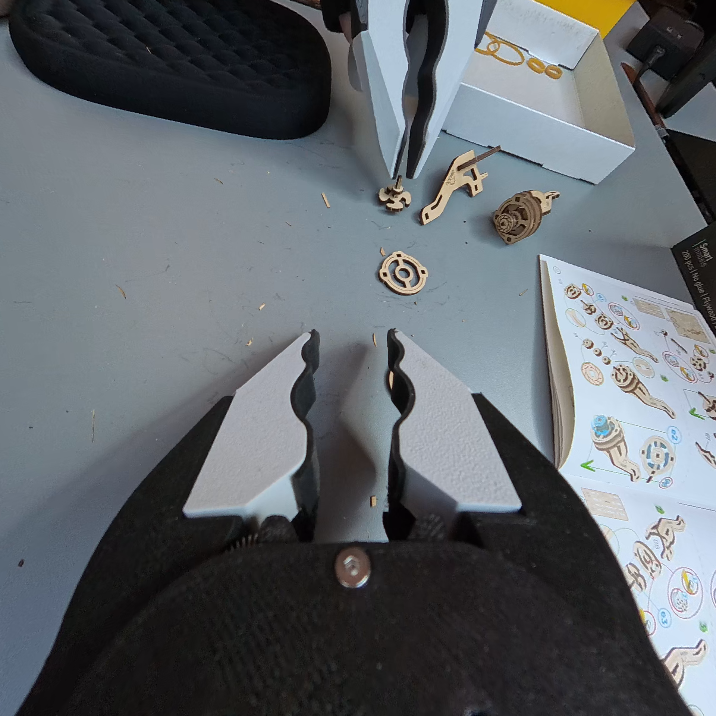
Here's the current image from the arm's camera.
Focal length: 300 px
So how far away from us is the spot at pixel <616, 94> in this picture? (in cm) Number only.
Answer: 27
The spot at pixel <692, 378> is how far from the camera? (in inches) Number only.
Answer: 8
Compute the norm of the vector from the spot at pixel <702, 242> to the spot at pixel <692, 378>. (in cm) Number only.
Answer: 13
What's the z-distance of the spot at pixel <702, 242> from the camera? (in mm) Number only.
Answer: 243
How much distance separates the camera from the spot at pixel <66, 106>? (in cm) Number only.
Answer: 17
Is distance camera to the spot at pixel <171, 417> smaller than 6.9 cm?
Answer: No.
